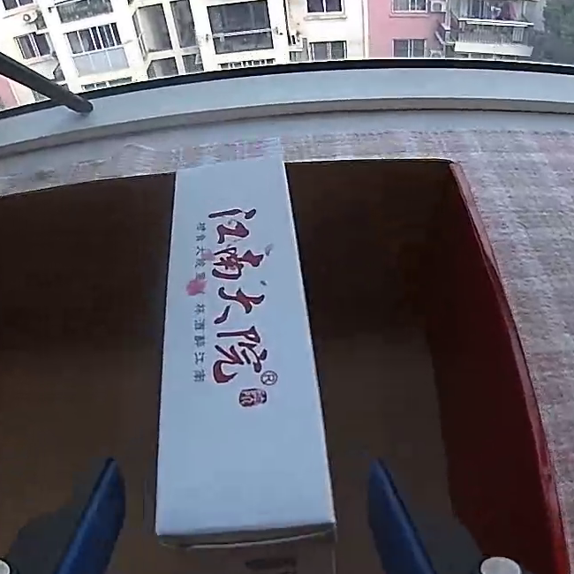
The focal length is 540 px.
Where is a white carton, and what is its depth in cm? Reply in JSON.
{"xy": [244, 472], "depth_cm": 11.0}
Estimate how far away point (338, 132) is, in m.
0.382
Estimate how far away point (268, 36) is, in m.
0.387
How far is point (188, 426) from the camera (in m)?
0.117
